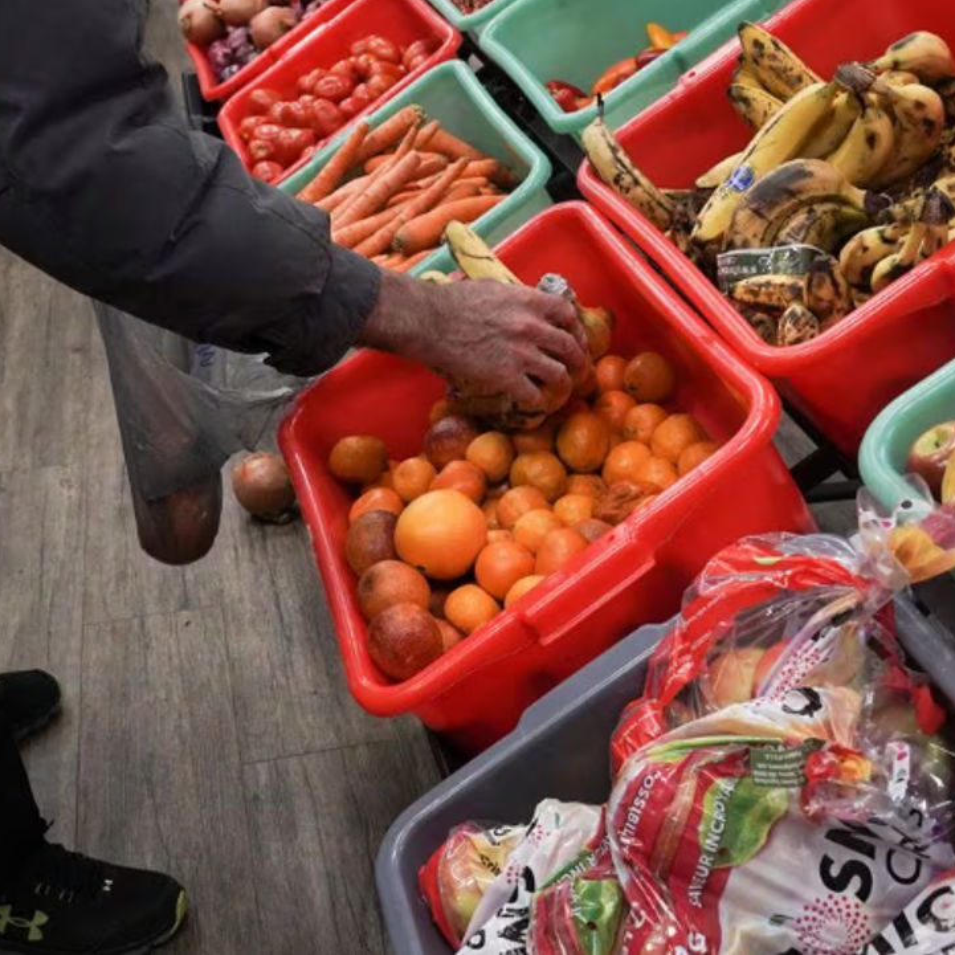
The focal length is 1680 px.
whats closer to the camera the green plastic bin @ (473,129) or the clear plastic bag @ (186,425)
clear plastic bag
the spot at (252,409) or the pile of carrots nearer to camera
spot at (252,409)
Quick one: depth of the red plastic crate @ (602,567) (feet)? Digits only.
4.9
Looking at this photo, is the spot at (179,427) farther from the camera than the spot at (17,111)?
Yes.
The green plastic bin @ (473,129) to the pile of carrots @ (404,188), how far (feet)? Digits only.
0.5
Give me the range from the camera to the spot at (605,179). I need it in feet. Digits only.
6.0
